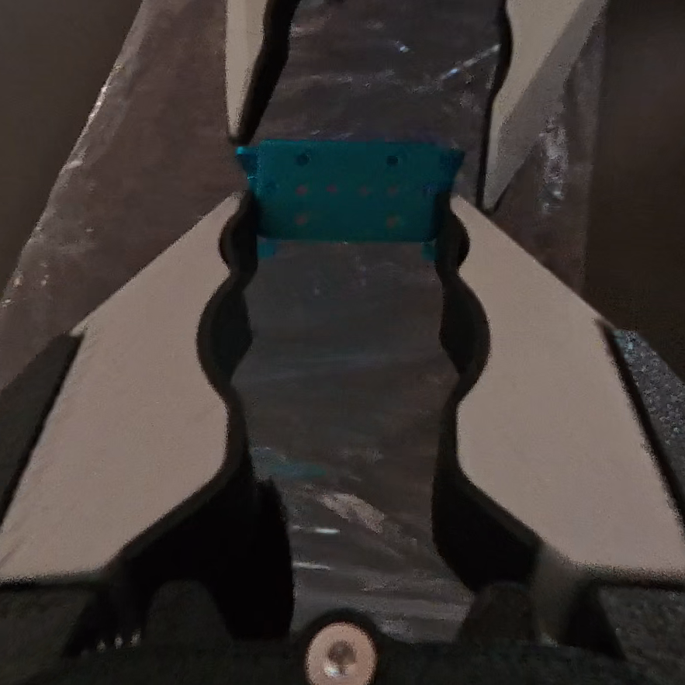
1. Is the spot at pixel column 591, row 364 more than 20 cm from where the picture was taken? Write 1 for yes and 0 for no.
0
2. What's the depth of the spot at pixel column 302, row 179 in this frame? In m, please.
It's 0.142 m away.
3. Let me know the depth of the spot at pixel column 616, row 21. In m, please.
Around 0.245 m.
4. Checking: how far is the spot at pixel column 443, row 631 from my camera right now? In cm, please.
Depth: 18.4 cm.
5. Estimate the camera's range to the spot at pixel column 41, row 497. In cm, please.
About 7.2 cm.
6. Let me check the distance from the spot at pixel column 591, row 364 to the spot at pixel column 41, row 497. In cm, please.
~7.1 cm
